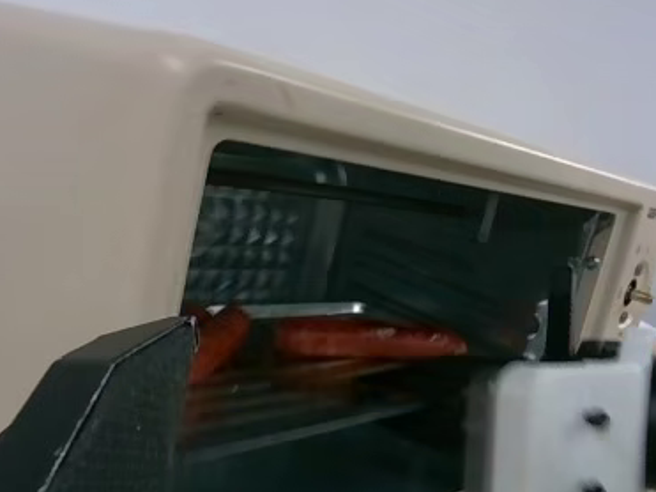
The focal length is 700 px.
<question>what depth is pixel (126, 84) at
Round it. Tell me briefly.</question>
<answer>About 18 cm from the camera.</answer>
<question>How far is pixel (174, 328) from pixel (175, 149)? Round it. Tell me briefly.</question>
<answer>~8 cm</answer>
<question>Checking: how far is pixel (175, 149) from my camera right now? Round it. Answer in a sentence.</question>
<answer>Pixel (175, 149) sits about 17 cm away.</answer>
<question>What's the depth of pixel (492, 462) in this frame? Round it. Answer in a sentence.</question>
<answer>Pixel (492, 462) sits about 19 cm away.</answer>
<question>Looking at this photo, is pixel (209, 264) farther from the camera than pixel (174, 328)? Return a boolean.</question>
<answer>true</answer>
